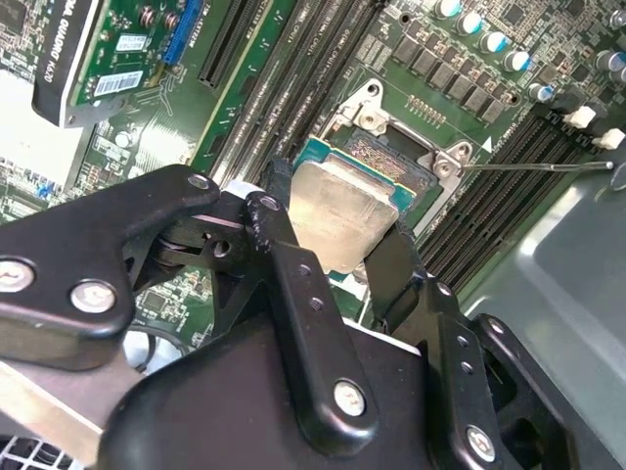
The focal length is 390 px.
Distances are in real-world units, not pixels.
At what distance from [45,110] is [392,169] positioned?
0.15 m

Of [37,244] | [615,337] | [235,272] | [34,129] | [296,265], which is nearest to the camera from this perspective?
[37,244]

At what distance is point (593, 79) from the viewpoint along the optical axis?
182 mm

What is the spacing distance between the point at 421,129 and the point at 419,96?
0.02 m

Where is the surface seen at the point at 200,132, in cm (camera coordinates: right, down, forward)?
(-5.5, -5.0, 19.1)

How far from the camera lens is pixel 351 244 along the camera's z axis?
0.494 feet

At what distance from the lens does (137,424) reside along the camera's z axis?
0.05m

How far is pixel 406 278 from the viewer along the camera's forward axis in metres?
0.13

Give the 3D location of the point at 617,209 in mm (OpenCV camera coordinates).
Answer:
(144, -11, 180)

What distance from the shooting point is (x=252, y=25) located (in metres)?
0.17

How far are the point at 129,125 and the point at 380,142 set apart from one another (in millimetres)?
123

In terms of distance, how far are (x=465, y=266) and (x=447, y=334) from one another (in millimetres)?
143

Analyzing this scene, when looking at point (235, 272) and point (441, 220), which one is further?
point (441, 220)

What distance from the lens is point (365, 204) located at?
0.460 ft

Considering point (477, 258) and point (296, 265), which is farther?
point (477, 258)

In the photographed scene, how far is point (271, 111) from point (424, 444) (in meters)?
0.15

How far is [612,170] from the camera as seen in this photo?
18.9 cm

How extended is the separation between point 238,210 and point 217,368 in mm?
57

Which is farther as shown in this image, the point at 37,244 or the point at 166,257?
the point at 166,257

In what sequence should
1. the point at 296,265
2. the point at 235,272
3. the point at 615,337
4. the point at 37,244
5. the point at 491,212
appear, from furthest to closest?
the point at 491,212 → the point at 615,337 → the point at 235,272 → the point at 296,265 → the point at 37,244

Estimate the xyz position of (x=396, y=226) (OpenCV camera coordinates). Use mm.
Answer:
(32, -2, 145)

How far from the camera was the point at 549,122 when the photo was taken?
186mm

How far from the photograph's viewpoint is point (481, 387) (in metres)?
0.08
